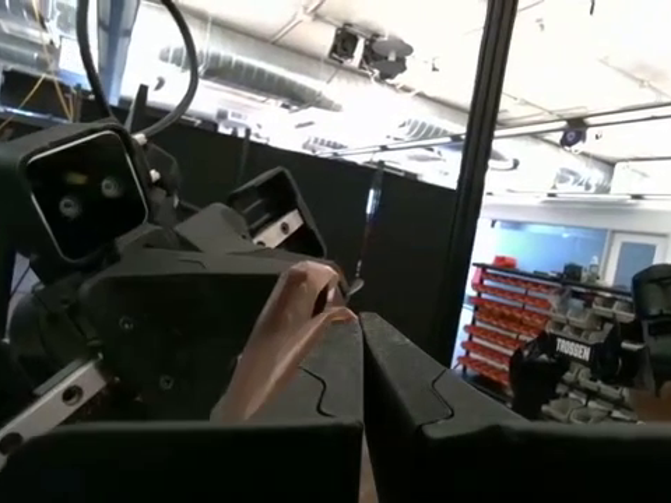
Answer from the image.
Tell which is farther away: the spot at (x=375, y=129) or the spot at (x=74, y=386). the spot at (x=375, y=129)
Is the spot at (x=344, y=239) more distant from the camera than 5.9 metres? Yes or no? no
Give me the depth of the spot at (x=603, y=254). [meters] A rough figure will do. 5.1 metres
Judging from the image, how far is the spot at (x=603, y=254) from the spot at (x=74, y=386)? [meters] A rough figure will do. 5.9 metres
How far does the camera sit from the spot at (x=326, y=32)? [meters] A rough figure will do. 3.9 metres
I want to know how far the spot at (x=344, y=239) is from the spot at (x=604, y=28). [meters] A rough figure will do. 2.4 metres
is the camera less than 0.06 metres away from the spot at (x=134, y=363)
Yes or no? no
